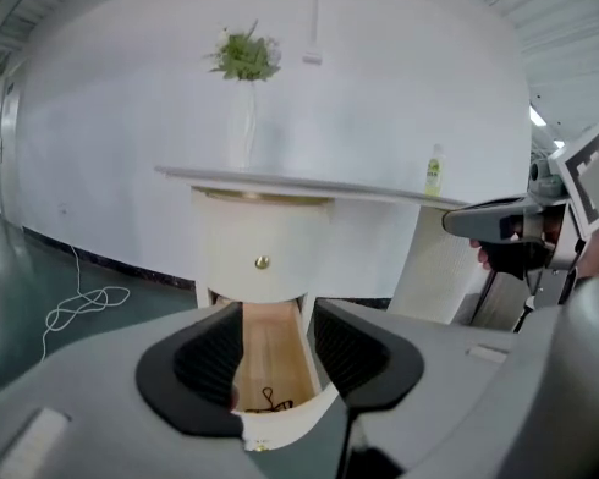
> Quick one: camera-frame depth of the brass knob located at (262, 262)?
approximately 14.2 inches
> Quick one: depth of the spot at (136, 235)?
approximately 34.3 inches
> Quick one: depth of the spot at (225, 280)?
approximately 15.1 inches
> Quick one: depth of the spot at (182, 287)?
approximately 39.9 inches
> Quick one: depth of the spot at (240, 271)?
approximately 14.6 inches
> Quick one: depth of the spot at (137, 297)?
approximately 33.1 inches
